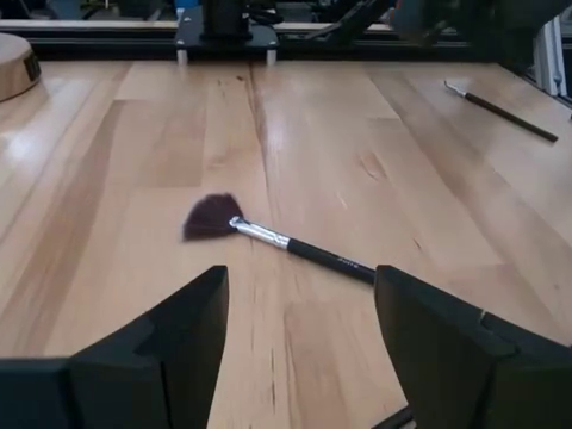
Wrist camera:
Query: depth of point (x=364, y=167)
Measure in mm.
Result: 302 millimetres.
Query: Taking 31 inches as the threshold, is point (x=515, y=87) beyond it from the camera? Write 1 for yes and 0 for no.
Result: 0
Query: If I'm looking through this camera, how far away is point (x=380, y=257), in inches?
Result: 8.9 inches.
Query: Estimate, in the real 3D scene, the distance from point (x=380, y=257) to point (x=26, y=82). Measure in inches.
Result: 15.0 inches.
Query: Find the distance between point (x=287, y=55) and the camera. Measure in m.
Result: 0.480 metres.
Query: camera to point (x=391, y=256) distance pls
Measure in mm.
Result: 229 millimetres.
